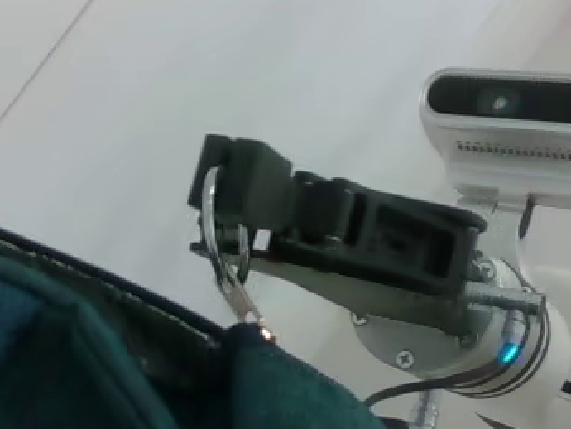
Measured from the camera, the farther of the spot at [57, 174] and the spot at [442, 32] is the spot at [442, 32].
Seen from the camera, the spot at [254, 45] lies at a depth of 827mm.
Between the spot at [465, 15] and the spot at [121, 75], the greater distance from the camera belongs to the spot at [465, 15].
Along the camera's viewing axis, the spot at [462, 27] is 1229mm out.
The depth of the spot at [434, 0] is 1100mm.
